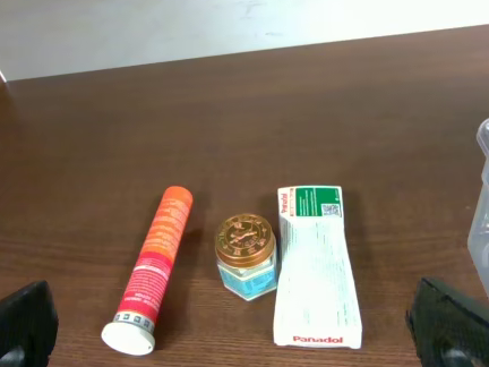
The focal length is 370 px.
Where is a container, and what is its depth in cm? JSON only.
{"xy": [243, 237], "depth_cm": 24.3}
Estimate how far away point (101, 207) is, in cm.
36.8
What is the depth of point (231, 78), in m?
0.54
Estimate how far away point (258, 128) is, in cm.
42.9
